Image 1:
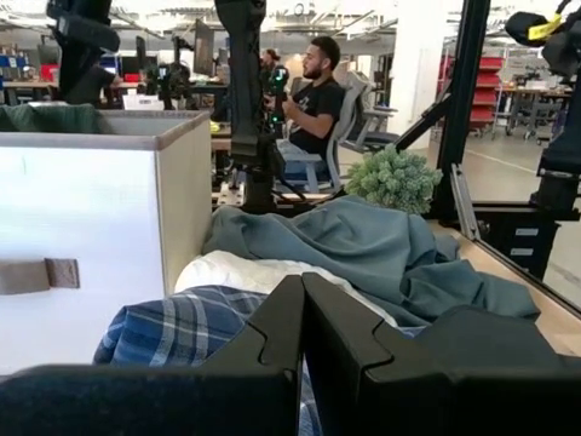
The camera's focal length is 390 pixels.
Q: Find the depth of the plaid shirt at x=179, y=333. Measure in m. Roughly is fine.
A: About 0.2 meters
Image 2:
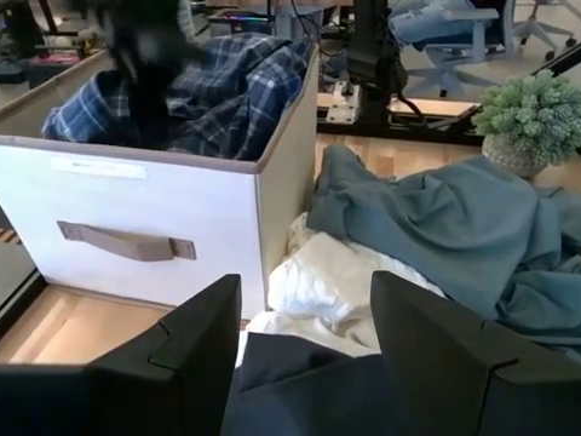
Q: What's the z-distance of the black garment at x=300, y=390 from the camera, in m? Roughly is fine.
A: About 0.3 meters
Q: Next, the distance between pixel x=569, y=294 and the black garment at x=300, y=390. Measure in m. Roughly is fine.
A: About 0.3 meters
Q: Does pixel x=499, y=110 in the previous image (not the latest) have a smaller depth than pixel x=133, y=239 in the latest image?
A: Nope
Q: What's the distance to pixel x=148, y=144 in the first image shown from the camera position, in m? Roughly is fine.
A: About 0.3 meters
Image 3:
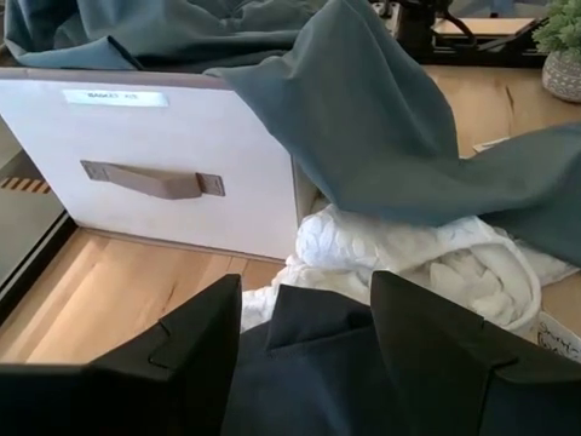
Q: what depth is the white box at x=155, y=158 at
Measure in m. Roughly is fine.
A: About 0.3 meters
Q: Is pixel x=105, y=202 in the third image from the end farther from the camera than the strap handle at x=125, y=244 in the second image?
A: Nope
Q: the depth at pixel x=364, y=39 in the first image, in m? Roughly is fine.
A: About 4.6 meters
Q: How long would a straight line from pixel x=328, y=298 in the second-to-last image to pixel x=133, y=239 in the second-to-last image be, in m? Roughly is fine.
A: About 0.2 meters
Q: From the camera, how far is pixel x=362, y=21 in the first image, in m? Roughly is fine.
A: About 4.5 meters
